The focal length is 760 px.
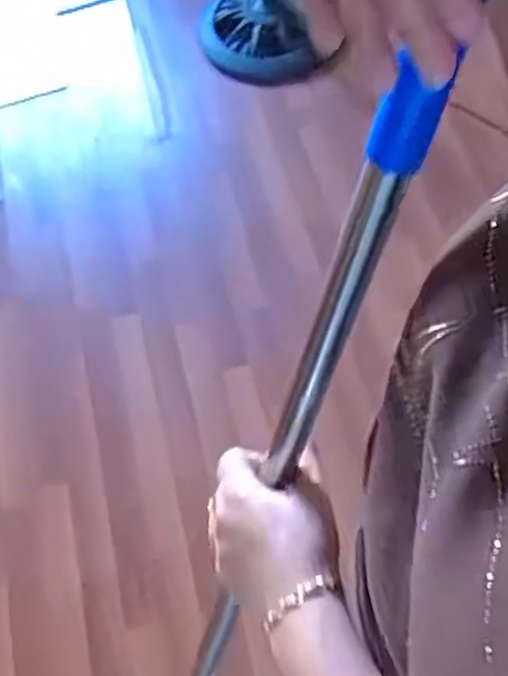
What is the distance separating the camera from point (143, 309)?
158.7 centimetres

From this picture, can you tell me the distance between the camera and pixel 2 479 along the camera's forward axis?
1.395 m

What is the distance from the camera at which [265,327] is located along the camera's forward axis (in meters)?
1.599

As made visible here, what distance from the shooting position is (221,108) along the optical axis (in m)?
1.693

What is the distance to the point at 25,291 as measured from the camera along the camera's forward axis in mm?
1759

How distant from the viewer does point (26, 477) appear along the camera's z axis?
1412 millimetres

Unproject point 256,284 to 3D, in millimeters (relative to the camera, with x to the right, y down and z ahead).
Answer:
(7, -122, 1615)

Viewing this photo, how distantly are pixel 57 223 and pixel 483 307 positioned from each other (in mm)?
1604

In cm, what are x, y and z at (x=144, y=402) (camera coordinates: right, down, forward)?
(-21.2, 11.7, 151.0)

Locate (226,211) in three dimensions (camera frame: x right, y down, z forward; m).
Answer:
(-0.059, -0.285, 1.653)

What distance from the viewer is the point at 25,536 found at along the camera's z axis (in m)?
1.382

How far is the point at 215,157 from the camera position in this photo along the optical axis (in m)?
1.670

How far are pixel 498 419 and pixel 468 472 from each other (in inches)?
0.89

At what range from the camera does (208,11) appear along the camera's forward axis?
1.770 m

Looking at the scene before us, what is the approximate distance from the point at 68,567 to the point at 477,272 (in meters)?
1.229

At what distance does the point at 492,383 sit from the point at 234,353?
131.4 cm

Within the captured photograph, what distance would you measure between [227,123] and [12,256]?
1.885ft
